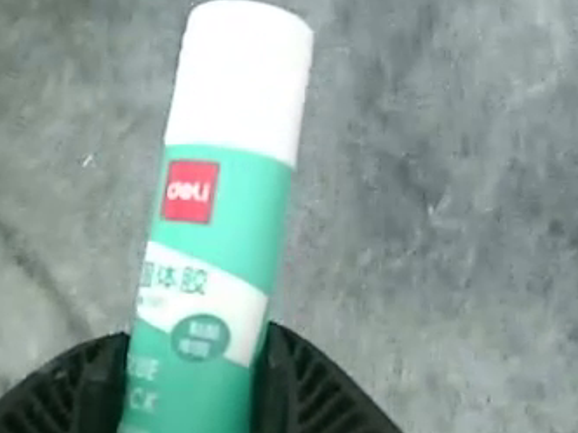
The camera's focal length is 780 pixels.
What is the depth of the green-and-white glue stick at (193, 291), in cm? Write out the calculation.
Physical span: about 2.1 cm
Edges: (140, 282), (267, 305)
Span in pixels = sqrt((267 - 140)^2 + (305 - 282)^2) = 129 px
Depth = focal length * physical span / span in pixels = 780 * 2.1 / 129 = 12.7 cm
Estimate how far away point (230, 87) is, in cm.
12.8
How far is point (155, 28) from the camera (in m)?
0.179
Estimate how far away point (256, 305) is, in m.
0.127
